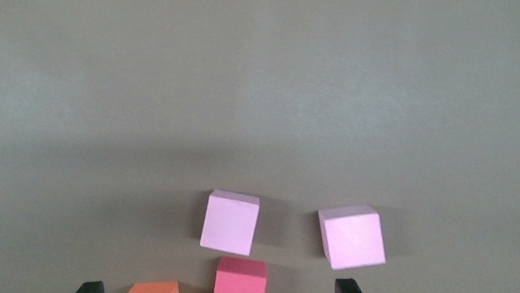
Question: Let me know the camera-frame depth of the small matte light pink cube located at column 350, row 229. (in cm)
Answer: about 45.4 cm

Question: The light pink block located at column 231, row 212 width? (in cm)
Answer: about 6.0 cm

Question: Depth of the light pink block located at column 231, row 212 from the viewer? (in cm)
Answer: about 46.2 cm

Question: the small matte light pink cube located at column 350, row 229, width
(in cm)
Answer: about 6.7 cm

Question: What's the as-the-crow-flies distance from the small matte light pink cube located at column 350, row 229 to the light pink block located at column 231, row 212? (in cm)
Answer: about 14.0 cm

